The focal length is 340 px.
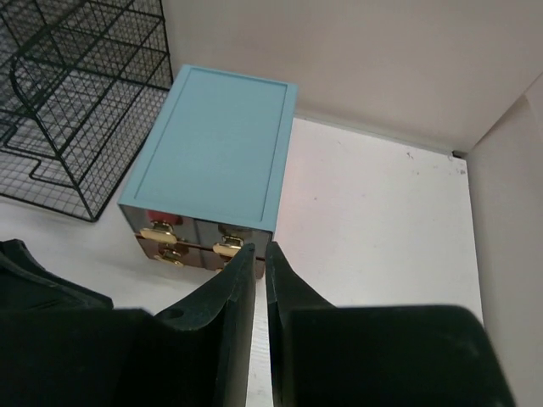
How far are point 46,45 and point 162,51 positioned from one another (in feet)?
0.699

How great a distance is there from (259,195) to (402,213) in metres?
0.293

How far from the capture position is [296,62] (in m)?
0.560

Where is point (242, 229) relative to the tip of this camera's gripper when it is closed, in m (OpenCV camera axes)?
(-0.026, 0.005, 0.194)

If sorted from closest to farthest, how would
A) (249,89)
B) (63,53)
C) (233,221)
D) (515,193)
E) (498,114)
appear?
(233,221) → (249,89) → (515,193) → (498,114) → (63,53)

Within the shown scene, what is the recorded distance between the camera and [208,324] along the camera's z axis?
6.1 centimetres

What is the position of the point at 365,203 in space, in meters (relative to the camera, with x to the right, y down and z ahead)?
(0.150, -0.003, 0.546)

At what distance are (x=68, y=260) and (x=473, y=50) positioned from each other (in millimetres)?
641

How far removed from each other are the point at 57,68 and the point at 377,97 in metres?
0.585

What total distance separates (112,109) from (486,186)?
2.183 feet

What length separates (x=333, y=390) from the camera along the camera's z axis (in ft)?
0.095

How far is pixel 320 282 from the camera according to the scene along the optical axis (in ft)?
1.538

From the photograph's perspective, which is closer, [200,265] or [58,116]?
[200,265]

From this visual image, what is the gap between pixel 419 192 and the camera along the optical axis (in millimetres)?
571

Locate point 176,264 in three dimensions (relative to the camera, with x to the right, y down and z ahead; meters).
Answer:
(-0.129, 0.078, 0.444)

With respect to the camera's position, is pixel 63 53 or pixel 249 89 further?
pixel 63 53

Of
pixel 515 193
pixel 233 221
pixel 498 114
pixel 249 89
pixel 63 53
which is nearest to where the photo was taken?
pixel 233 221

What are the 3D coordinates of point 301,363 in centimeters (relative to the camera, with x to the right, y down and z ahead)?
(0.3, 1.4, 3.0)

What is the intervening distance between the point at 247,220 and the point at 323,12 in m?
0.344

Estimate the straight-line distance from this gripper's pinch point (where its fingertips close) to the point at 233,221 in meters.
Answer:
0.194

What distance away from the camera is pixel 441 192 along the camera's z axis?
57.7 centimetres

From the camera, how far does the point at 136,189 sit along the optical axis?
347 mm

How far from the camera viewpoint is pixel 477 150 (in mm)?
613

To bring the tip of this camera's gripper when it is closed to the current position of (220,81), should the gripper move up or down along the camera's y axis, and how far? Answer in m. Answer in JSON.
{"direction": "up", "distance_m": 0.184}

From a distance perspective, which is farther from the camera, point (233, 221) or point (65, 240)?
point (65, 240)

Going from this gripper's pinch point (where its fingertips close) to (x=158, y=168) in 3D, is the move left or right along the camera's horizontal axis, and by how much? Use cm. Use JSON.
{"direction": "left", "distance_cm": 12.0}

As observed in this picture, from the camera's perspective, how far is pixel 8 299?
25.6cm
